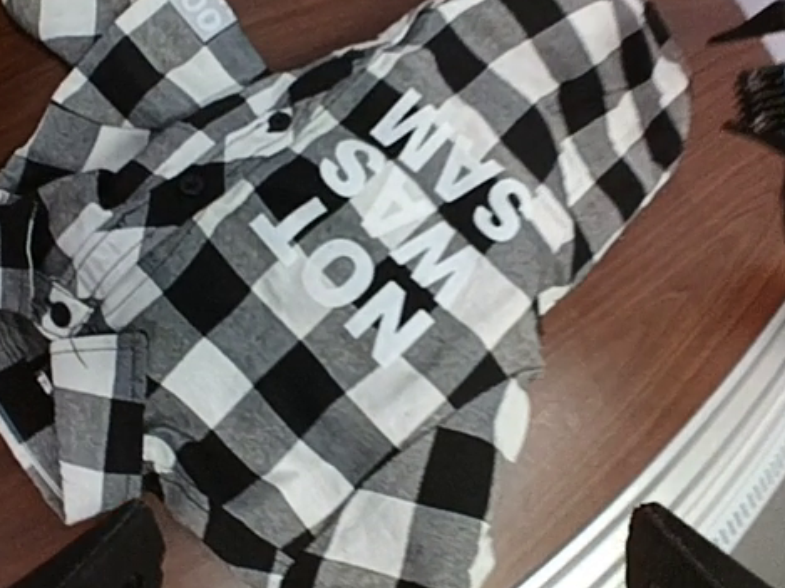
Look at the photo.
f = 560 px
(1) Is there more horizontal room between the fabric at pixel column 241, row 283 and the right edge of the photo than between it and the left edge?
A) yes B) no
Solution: A) yes
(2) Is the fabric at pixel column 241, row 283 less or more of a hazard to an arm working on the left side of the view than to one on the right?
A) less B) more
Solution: B) more
